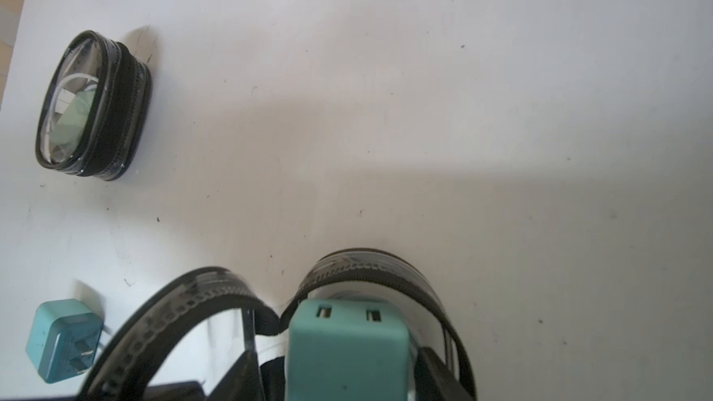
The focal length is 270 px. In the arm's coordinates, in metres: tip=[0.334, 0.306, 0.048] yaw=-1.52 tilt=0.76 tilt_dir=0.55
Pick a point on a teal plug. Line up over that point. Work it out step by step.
Teal plug: pixel (66, 330)
Spot straight below the gripper: (332, 366)
Gap right in the image ≈ -0.213 m
Gap up in the image ≈ -0.011 m (as if seen from straight overhead; perspective puts the point's pixel above the landing spot)
Image right, in the arm's axes = (cos(yaw), sin(yaw)) = (cos(-1.52), sin(-1.52)) = (0.051, -0.999)
Image up, in the arm's axes = (-sin(yaw), cos(yaw)) = (0.999, 0.051)
Move = gap right × image right + gap up × image up = -0.213 × (0.051, -0.999) + (-0.011) × (0.999, 0.051) = (-0.022, 0.212) m
Target = tip + move = (0.334, 0.306) + (-0.022, 0.212) = (0.312, 0.518) m
Length of the move = √((-0.022)² + 0.212²) = 0.213 m
Already lined up (within 0.02 m)? 0.213 ≥ 0.02, so no
